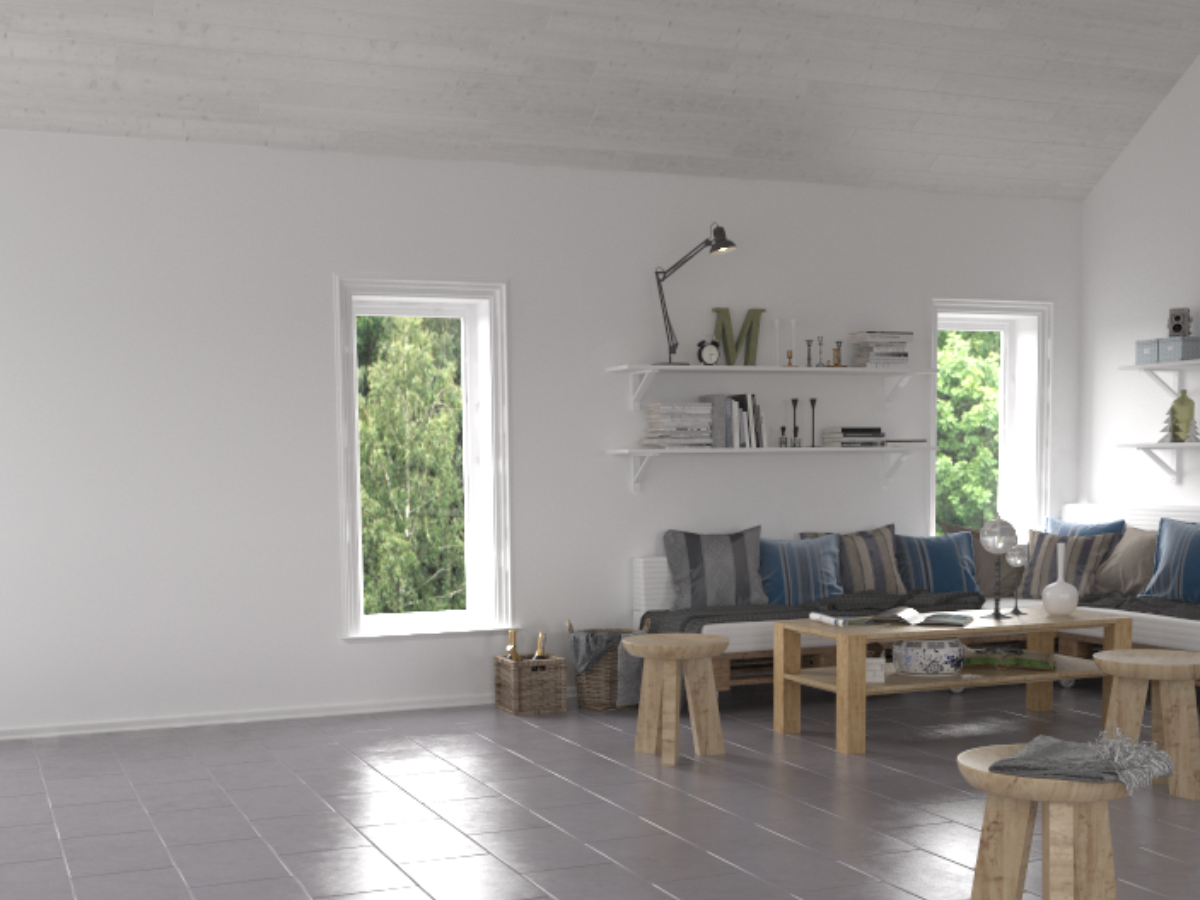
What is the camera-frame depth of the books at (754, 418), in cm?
780.5
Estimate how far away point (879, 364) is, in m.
8.074
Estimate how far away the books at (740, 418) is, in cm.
779.6
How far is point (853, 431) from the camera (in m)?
8.041
